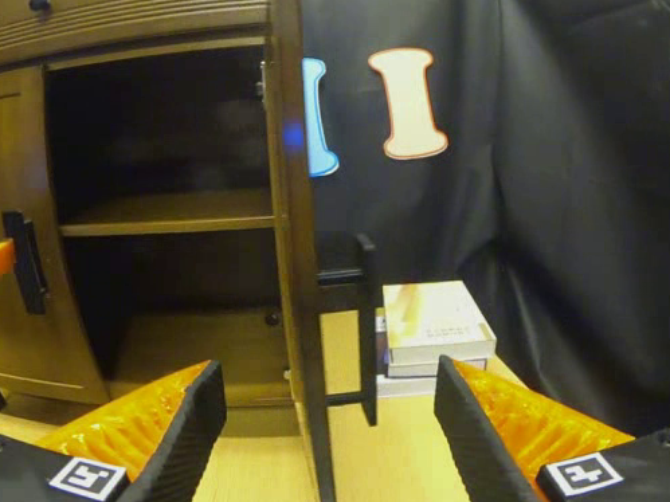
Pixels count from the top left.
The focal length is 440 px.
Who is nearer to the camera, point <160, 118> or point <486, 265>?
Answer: point <160, 118>
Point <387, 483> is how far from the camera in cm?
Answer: 50.1cm
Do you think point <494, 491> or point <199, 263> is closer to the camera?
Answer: point <494, 491>
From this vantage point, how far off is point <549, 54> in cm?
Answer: 81.0cm
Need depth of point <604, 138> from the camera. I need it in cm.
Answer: 70.7cm
